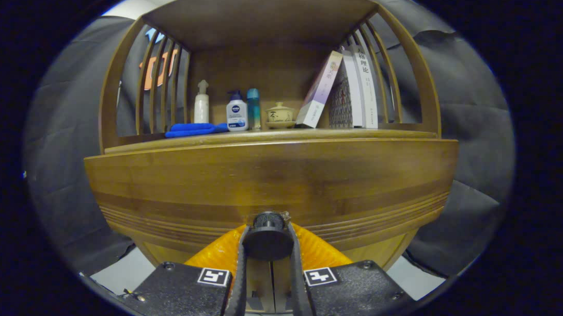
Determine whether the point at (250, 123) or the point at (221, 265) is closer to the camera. The point at (221, 265).
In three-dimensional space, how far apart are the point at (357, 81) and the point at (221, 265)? Roughly 0.443m.
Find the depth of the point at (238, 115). Roughly 0.447m.
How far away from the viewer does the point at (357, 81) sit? Roughly 0.330m.
